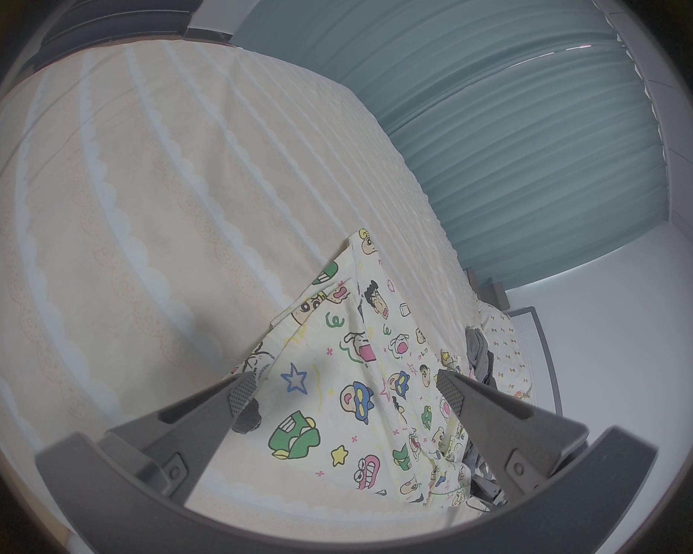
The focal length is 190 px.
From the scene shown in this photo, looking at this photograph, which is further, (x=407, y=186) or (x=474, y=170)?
(x=474, y=170)

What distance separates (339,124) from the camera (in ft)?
1.519

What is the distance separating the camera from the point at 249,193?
0.186 m

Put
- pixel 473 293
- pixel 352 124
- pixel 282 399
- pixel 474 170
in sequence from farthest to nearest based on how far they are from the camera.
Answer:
1. pixel 473 293
2. pixel 474 170
3. pixel 352 124
4. pixel 282 399

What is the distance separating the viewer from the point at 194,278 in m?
0.124

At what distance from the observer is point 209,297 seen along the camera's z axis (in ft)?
0.423

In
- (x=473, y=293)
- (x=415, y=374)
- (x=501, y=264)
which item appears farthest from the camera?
(x=501, y=264)

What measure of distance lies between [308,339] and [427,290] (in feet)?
1.372

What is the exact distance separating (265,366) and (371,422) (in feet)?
0.478

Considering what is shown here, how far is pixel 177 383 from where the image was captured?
3.60 inches

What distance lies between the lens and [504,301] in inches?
54.90

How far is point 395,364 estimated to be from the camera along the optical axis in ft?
0.903

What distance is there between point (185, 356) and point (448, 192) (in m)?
1.546

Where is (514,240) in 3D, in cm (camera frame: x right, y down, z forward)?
(134.6, -30.1, 124.2)

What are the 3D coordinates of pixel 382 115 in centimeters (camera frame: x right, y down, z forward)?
(23.5, -104.8, 102.4)

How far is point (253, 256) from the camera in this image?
168 mm

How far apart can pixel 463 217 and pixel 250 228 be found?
1.546 m

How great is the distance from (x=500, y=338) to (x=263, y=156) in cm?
150.7

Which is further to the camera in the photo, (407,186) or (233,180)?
(407,186)

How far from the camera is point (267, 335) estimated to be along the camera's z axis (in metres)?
0.142

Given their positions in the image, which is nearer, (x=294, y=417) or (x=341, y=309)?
(x=294, y=417)

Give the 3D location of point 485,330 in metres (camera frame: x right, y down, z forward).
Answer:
(0.901, 0.345, 1.063)
